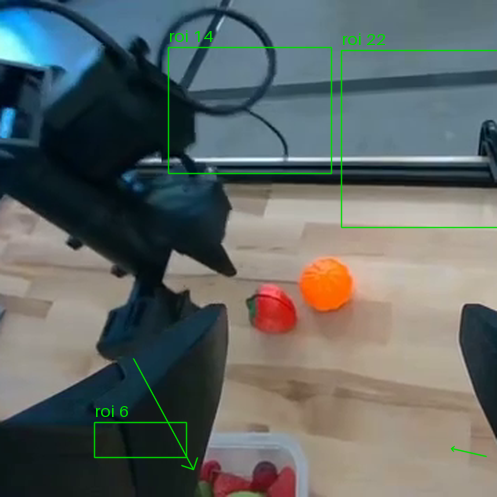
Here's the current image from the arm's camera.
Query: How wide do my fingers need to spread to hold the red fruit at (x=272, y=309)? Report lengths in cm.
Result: 4.6 centimeters
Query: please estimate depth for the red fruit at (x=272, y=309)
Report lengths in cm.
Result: 43.0 centimeters
